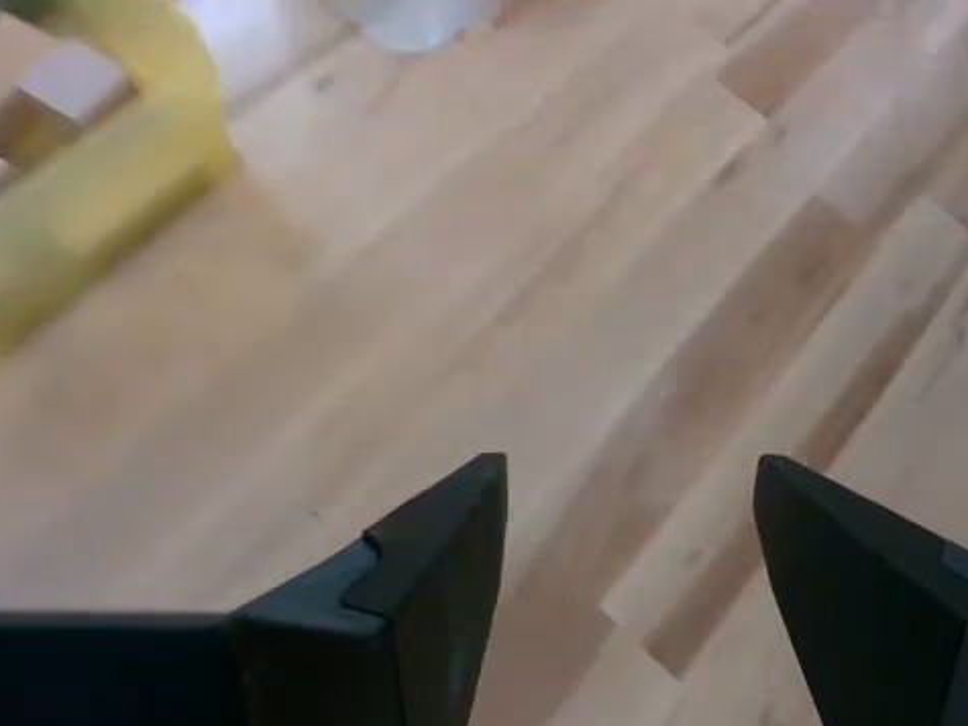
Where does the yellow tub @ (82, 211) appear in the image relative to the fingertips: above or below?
above
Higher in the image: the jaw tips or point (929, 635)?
the jaw tips
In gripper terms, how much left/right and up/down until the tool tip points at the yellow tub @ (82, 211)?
left 19.2 centimetres and up 3.0 centimetres
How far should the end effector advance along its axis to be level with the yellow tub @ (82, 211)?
14.5 centimetres
